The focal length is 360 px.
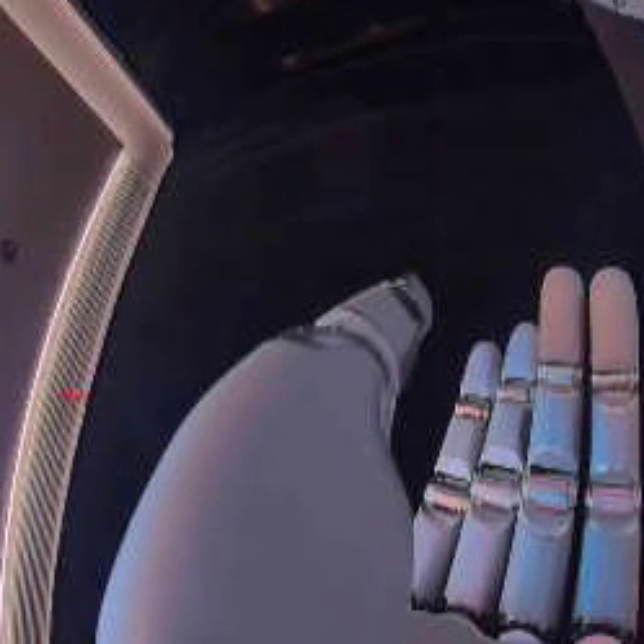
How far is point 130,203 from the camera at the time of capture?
1.331 m

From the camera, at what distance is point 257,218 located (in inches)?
39.36

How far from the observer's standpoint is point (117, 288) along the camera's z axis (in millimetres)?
1223

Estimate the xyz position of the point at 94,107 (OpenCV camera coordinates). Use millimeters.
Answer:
(-925, -724, 1205)

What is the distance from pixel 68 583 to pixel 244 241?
0.991m

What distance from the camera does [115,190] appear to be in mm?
1300

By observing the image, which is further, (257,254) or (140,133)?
(140,133)

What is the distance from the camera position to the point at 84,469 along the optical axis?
3.054 ft

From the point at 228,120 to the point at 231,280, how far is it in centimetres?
77.2

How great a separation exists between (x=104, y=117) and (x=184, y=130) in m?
0.404

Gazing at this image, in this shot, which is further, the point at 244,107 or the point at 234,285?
the point at 244,107

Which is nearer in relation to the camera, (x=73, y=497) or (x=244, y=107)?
(x=73, y=497)

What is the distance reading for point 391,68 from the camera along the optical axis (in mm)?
1076

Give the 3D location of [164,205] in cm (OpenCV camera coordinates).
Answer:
(-62.7, -38.4, 132.7)

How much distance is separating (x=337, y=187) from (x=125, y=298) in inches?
32.04

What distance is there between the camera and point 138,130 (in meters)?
1.367

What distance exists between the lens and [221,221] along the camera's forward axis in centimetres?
108.0

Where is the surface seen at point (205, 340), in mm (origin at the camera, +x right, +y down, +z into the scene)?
(-300, 30, 887)

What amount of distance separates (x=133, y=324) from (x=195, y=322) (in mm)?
313

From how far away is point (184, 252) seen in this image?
1.103 m

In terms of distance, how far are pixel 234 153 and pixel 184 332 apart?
23.37 inches
